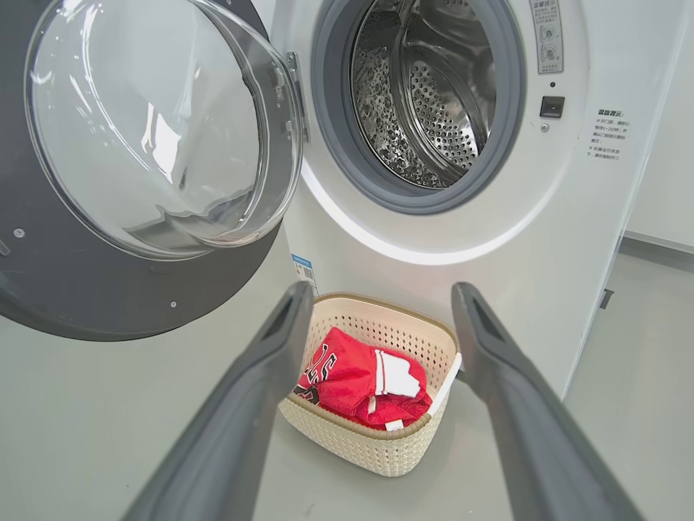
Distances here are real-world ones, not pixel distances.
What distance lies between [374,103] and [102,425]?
688mm

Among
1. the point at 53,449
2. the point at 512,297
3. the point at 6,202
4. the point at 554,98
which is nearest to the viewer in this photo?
the point at 6,202

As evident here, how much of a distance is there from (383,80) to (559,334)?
1.350ft

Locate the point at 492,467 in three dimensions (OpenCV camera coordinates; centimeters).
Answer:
(19.8, 28.4, 45.1)

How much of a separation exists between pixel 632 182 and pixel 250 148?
0.40m

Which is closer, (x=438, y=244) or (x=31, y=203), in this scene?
(x=31, y=203)

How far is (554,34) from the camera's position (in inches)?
13.01

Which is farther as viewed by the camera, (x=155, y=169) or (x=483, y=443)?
(x=483, y=443)

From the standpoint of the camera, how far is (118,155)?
0.31 m

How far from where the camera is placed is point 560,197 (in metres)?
0.37

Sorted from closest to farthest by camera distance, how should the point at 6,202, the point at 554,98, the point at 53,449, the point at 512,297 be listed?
1. the point at 6,202
2. the point at 554,98
3. the point at 512,297
4. the point at 53,449

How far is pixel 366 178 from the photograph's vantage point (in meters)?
0.55

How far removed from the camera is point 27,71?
27.3 cm

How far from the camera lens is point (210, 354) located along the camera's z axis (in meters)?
0.73

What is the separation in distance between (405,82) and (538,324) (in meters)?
0.36

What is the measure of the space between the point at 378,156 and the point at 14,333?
973 mm

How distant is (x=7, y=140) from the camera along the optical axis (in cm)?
26.6

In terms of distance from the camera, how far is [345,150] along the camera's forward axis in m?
0.57

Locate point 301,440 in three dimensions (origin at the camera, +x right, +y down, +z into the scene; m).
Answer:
(-0.071, 0.277, 0.530)

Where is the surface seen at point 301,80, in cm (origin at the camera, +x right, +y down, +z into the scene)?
(-6.7, -26.5, 55.1)

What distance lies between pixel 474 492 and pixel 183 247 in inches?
17.98

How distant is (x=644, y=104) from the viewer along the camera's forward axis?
0.978 feet

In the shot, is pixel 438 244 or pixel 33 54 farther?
pixel 438 244
